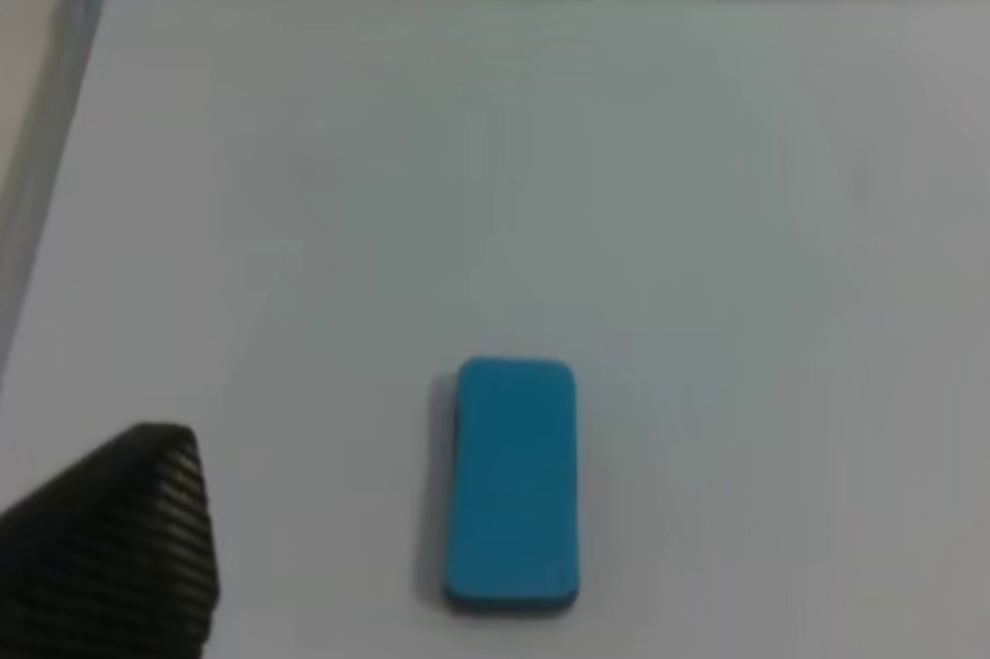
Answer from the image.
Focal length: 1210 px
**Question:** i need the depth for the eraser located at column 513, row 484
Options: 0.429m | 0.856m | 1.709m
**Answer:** 0.429m

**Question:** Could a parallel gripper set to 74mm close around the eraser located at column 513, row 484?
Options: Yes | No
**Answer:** Yes

